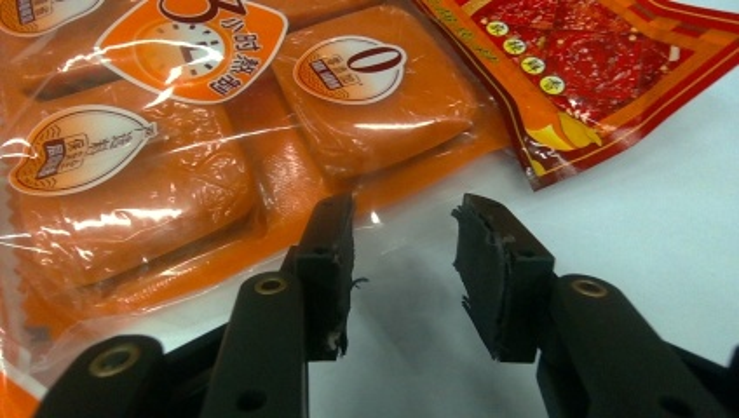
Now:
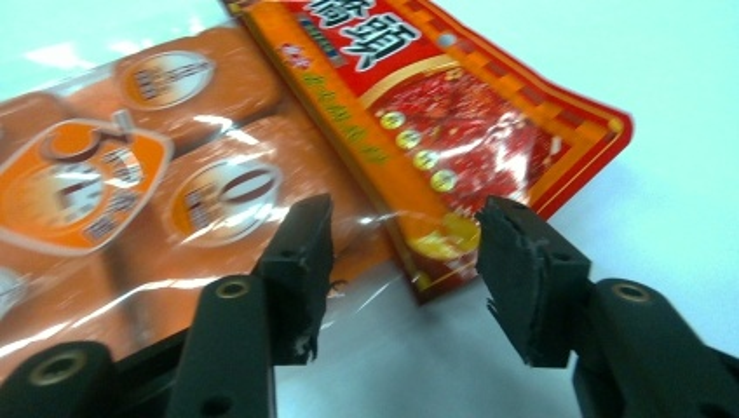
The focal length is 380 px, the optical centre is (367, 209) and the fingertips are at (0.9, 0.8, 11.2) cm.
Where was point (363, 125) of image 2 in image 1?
[471, 29]
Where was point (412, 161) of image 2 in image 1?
[520, 65]
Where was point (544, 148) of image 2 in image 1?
[661, 57]
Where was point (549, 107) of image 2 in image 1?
[665, 21]
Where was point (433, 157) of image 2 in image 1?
[540, 64]
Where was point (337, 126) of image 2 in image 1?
[447, 24]
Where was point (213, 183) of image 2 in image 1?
[338, 54]
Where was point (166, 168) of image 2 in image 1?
[284, 38]
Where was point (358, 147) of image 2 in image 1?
[470, 44]
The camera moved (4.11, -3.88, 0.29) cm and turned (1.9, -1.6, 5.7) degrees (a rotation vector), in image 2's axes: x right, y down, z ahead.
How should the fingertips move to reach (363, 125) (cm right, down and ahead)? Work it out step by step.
Match in image 1: (471, 29)
Lens distortion: small
Without the rotation = (471, 29) rotated by (-1.9, 1.6, -5.7) degrees = (463, 33)
Parallax in x = 463 − 363 = 100 px
Pixels from centre = 463 − 367 = 96 px
Depth = (focal length × move right − pixels from centre × move ahead) ÷ parallax = (380 × 4.11 − 96 × 0.29) ÷ 100 = (1561.8 − 27.84) ÷ 100 = 1533.96 ÷ 100 = 15.3 cm
Right of the camera = (x − centre x) × depth ÷ focal length = (363 − 367) × 15.3 ÷ 380 = -0.2 cm
Down from the camera = (y − centre y) × depth ÷ focal length = (125 − 209) × 15.3 ÷ 380 = -3.4 cm
From the fingertips = (right, down, depth) − fingertips = (-0.2, -3.4, 15.3) − (0.9, 0.8, 11.2) = (-1.1, -4.2, 4.1) cm
Between the fingers? no
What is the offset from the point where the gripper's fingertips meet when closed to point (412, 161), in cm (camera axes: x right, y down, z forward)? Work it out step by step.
Match in image 1: (520, 65)
Lens distortion: small
Without the rotation = (520, 65) rotated by (-1.9, 1.6, -5.7) degrees = (516, 63)
Parallax in x = 516 − 412 = 104 px
Pixels from centre = 516 − 367 = 149 px
Depth = (focal length × move right − pixels from centre × move ahead) ÷ parallax = (380 × 4.11 − 149 × 0.29) ÷ 104 = (1561.8 − 43.21) ÷ 104 = 1518.59 ÷ 104 = 14.6 cm
Right of the camera = (x − centre x) × depth ÷ focal length = (412 − 367) × 14.6 ÷ 380 = 1.7 cm
Down from the camera = (y − centre y) × depth ÷ focal length = (161 − 209) × 14.6 ÷ 380 = -1.8 cm
From the fingertips = (right, down, depth) − fingertips = (1.7, -1.8, 14.6) − (0.9, 0.8, 11.2) = (0.8, -2.6, 3.4) cm
Between the fingers? no
